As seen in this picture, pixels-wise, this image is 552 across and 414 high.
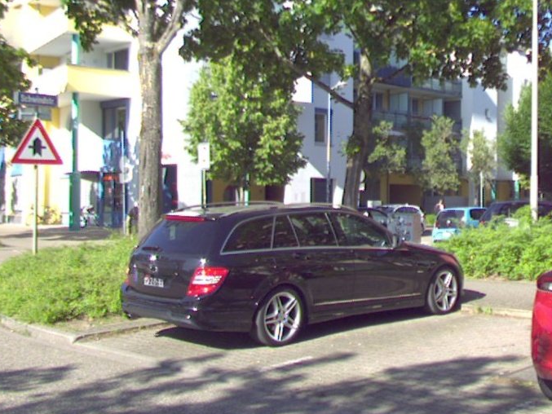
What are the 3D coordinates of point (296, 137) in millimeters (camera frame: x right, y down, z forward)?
(926, -2895, 34655)

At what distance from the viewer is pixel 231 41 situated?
19.6 metres

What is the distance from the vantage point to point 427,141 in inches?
1915

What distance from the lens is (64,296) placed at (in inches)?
402

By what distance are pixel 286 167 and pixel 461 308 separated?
2559 centimetres

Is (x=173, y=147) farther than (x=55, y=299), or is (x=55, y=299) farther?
(x=173, y=147)

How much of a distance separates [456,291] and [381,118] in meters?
36.9

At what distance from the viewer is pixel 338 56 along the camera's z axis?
18.4 metres

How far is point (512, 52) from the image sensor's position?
18.3 m

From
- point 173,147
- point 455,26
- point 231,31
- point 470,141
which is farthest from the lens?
point 470,141

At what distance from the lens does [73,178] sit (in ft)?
129

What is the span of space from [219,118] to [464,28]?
18.6 metres

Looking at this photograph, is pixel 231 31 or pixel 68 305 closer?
pixel 68 305

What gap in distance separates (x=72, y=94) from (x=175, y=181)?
20.7ft

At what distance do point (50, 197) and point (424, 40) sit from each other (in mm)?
32456

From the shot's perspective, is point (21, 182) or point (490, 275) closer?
point (490, 275)

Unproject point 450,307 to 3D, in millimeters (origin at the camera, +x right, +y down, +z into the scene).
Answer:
(2282, 1272, 10409)

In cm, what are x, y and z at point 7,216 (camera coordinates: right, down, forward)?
(-1509, 47, 4855)

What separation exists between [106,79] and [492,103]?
29.8 m

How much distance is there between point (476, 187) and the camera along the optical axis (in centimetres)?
5445

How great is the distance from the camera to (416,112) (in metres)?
56.6

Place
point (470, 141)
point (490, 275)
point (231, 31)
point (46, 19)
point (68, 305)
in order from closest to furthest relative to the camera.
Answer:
point (68, 305) < point (490, 275) < point (231, 31) < point (46, 19) < point (470, 141)

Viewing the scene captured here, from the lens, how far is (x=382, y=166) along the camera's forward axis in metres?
46.7
